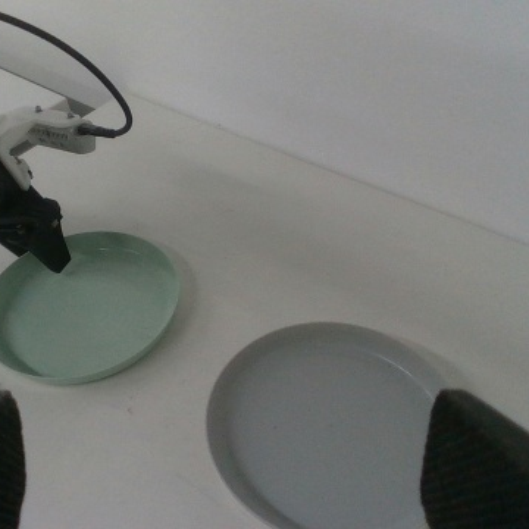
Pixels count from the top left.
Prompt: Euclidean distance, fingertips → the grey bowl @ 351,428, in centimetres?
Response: 41.3

